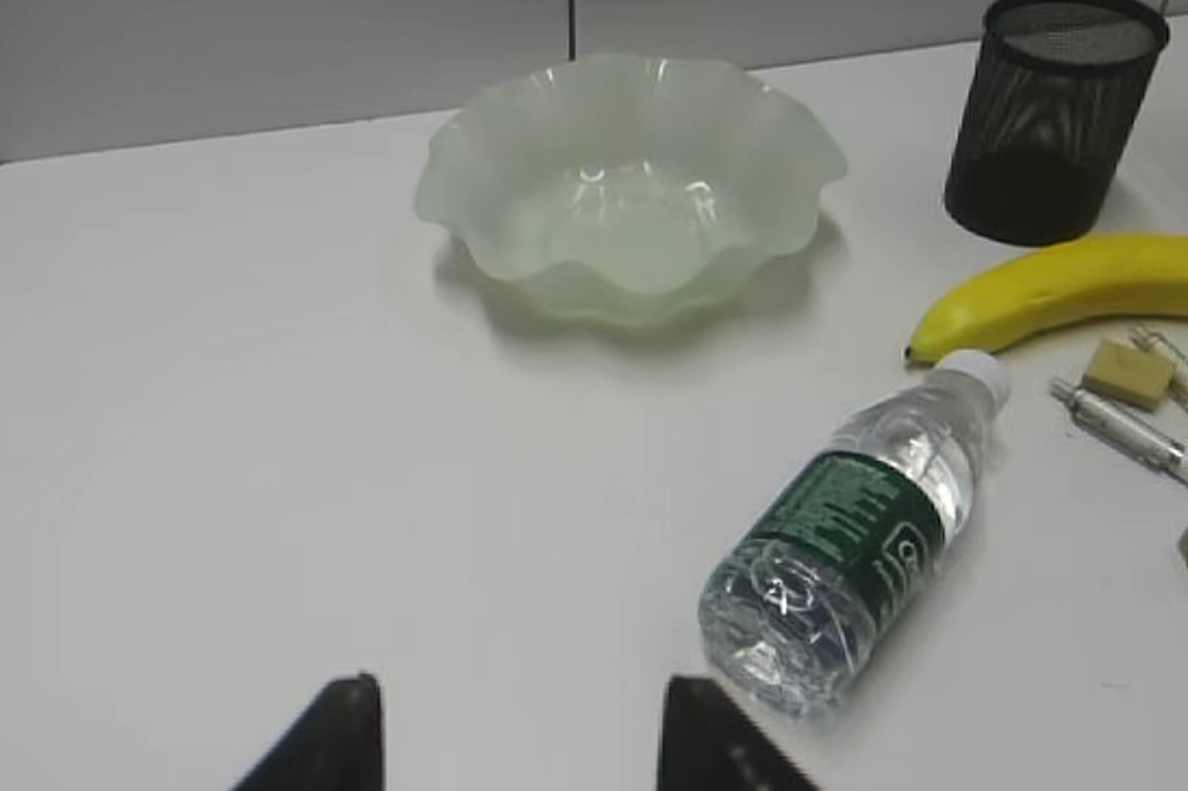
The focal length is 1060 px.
The true width of the plate at (635,181) is 205 millimeters.
The camera depth at the pen holder at (1047,105) is 506 millimeters.
As far as I can tell, the plate at (635,181) is 620 millimeters from the camera.
